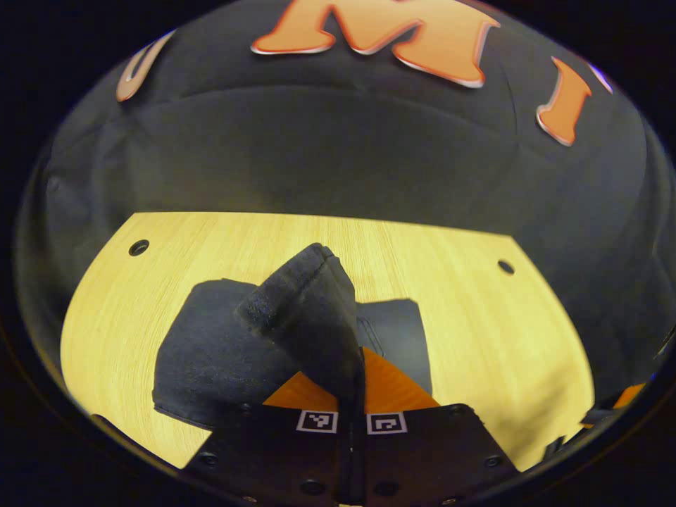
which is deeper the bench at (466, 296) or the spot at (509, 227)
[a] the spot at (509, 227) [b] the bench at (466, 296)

a

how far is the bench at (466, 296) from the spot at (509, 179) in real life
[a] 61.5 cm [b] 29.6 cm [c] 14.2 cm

b

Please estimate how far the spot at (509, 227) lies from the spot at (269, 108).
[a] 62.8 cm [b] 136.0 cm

a

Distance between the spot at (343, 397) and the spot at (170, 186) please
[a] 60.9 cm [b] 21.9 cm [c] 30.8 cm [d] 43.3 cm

a

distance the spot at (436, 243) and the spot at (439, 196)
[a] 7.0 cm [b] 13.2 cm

b

